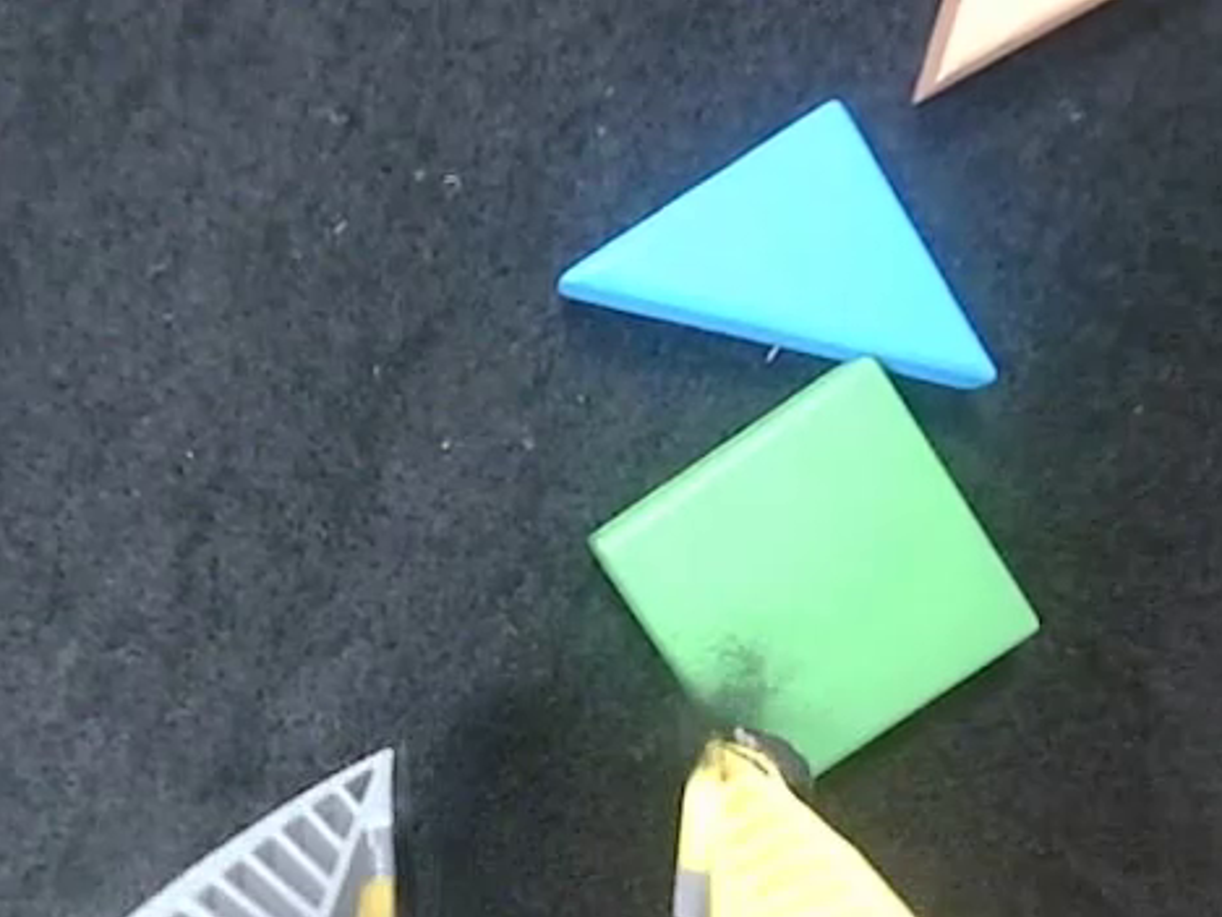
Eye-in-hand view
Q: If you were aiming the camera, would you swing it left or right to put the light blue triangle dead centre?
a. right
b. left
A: a
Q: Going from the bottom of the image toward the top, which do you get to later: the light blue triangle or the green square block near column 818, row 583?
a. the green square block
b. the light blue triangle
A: b
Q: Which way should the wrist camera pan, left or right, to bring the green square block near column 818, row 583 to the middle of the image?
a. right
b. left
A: a
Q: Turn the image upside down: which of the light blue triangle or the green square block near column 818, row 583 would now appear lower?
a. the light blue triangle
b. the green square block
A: a
